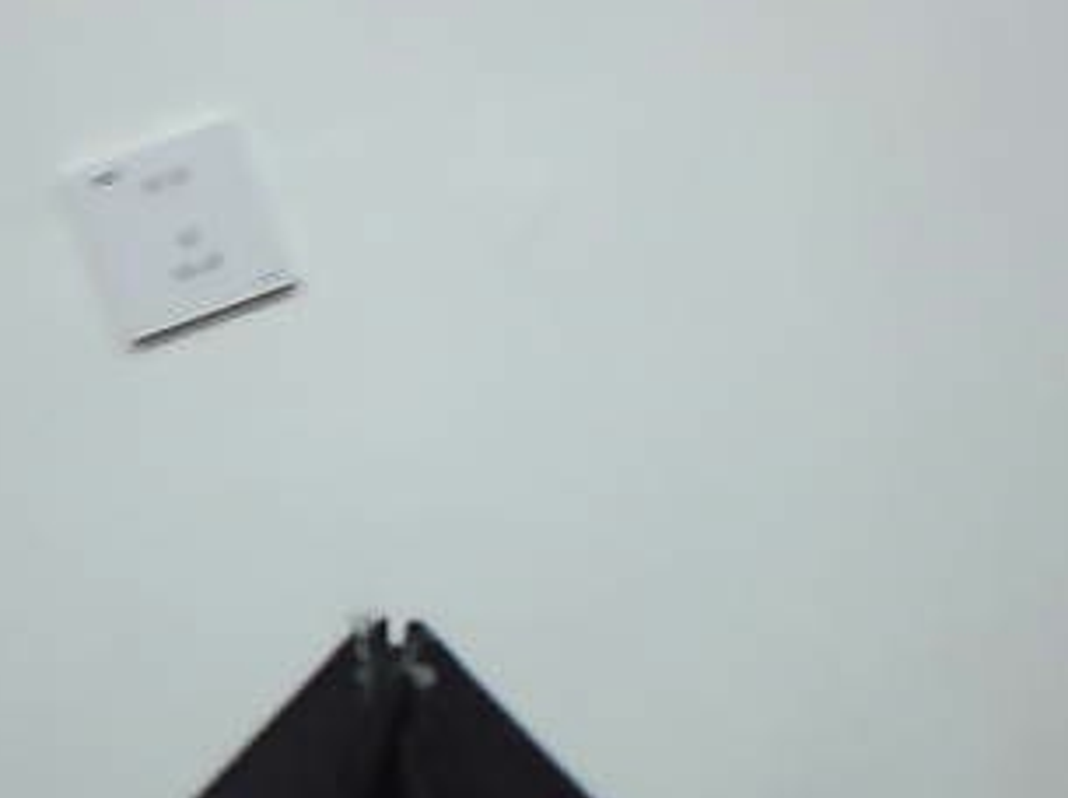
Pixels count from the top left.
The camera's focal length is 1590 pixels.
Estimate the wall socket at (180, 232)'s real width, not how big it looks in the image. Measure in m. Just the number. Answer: 0.100
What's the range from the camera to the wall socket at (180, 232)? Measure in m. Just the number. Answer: 0.812
